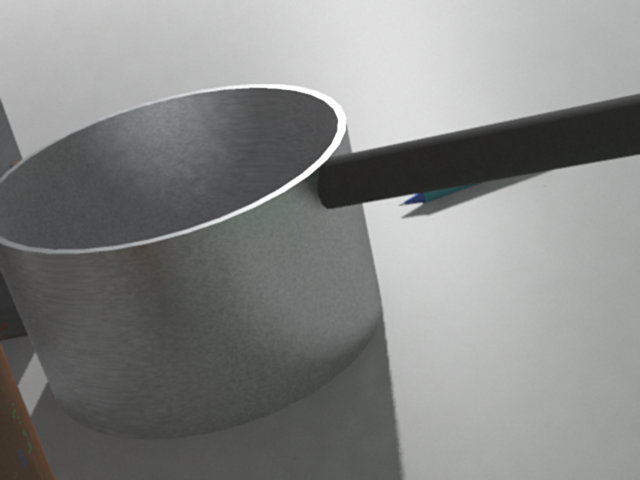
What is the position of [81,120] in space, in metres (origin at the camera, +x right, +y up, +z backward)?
(-0.182, 0.091, -0.925)

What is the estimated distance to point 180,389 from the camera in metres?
0.508

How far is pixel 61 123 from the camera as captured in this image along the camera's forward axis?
0.930 meters

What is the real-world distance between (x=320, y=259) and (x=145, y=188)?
16.0 centimetres

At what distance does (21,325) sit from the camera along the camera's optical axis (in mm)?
631

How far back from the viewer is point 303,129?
60.3 centimetres

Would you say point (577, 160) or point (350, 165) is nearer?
point (577, 160)

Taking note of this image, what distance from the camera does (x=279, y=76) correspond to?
0.913 meters

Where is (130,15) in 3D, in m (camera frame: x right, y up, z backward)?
(-0.183, 0.217, -1.171)

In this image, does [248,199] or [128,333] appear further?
[248,199]

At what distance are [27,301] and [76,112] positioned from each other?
1.477ft

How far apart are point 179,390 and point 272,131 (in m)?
0.165

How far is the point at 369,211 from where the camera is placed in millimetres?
675

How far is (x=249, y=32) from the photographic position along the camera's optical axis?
3.386 feet

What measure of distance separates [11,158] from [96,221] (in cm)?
5.6

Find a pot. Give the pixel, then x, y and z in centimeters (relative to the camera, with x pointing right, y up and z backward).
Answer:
(246, 272), at (-3.0, -1.3, -49.1)

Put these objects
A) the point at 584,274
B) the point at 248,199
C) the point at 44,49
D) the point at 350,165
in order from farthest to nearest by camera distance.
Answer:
the point at 44,49, the point at 248,199, the point at 584,274, the point at 350,165

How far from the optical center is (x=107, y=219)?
63.2 cm
